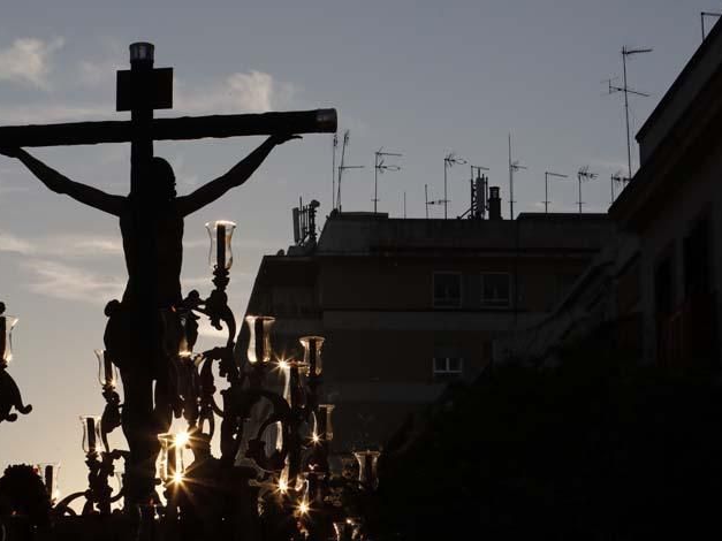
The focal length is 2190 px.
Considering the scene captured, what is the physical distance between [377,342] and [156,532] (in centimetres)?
5345

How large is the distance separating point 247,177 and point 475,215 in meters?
58.0

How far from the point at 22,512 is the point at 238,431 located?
3.96ft

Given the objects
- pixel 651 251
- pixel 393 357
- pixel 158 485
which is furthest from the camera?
pixel 393 357

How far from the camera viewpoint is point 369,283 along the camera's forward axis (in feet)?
212

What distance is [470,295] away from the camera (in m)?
65.8

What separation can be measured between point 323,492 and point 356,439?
163 feet

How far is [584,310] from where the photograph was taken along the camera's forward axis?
37271 millimetres

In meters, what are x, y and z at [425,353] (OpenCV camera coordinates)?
(1.89, 2.45, 64.24)

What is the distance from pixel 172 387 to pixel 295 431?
4.25 ft

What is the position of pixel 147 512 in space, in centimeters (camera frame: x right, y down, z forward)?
(-102, 116, 1044)

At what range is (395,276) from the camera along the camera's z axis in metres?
64.9

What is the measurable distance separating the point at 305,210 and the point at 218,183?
6198cm

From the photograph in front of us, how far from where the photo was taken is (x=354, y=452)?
16502mm

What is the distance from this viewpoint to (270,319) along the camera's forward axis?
1239 cm

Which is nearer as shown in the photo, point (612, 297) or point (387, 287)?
point (612, 297)

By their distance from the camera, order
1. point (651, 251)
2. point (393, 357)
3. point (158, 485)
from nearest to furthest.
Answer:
point (158, 485) < point (651, 251) < point (393, 357)

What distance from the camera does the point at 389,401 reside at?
206 feet

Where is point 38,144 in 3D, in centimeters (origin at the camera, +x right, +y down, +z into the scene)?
(-184, -72, 1243)

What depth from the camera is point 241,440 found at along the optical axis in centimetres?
1138

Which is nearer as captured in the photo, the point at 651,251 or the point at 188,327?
the point at 188,327

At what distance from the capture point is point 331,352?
6324cm

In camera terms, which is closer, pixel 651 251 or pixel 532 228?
pixel 651 251
